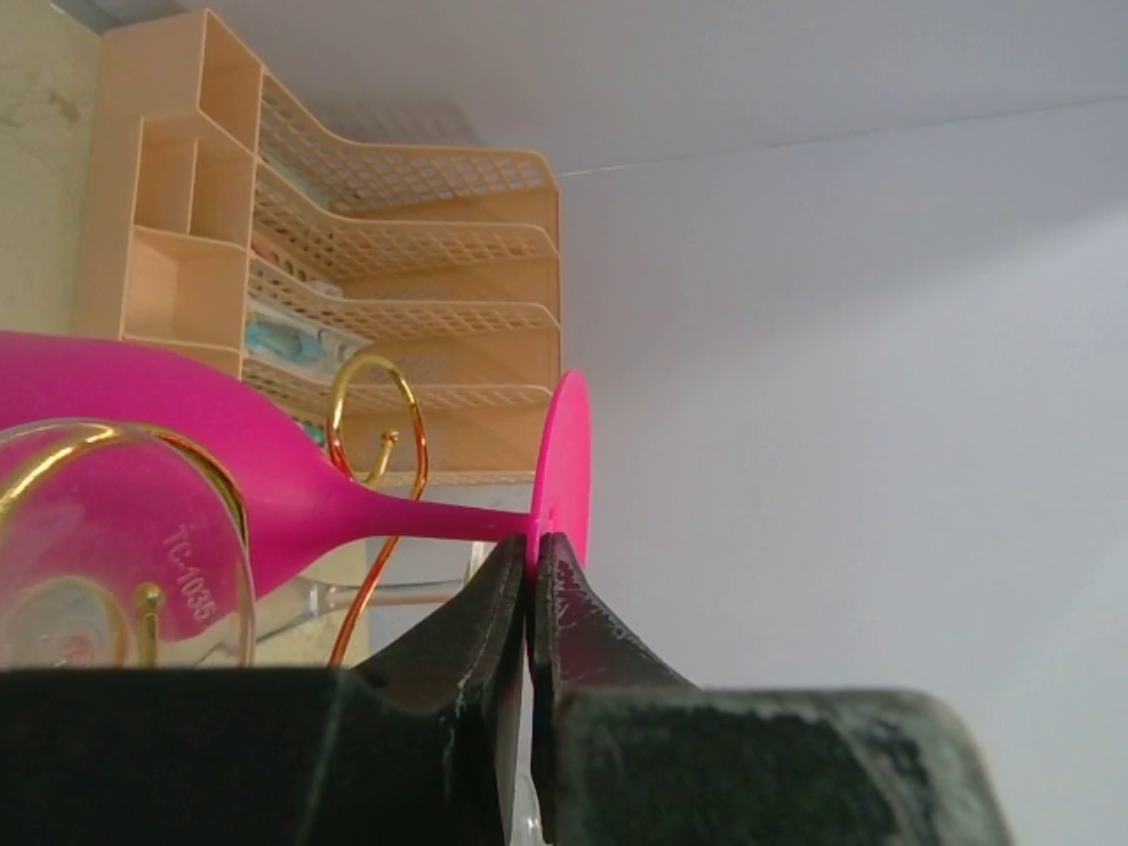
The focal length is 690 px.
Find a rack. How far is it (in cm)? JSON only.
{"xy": [224, 201], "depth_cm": 52.1}
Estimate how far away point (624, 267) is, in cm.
84.4
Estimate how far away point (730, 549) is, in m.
0.821
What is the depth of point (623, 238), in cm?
84.5
